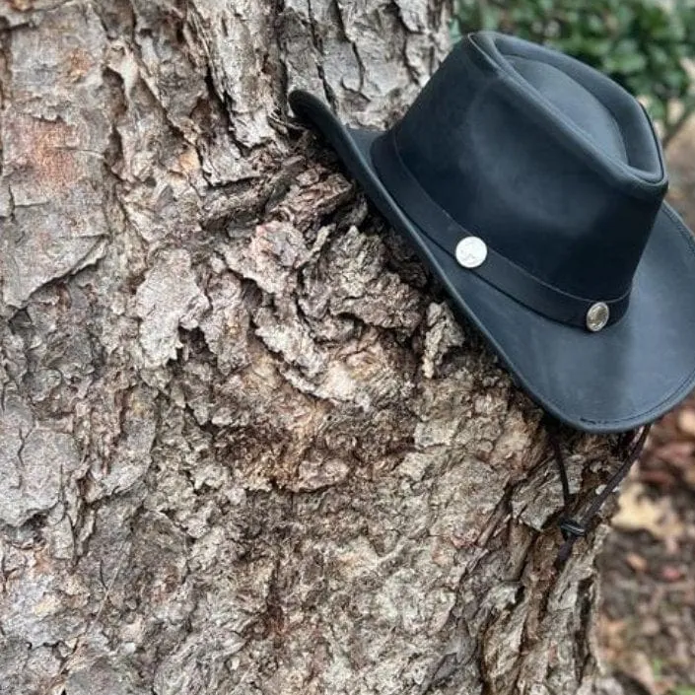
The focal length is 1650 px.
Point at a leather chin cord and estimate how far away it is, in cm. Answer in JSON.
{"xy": [598, 500], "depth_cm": 115.2}
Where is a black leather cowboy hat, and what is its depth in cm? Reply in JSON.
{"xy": [544, 227], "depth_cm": 107.2}
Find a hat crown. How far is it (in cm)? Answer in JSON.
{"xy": [536, 163], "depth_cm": 106.2}
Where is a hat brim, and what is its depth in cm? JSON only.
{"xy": [550, 346], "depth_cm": 109.3}
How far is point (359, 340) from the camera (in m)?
1.103
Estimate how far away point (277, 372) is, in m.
1.090
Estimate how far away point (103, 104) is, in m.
1.023
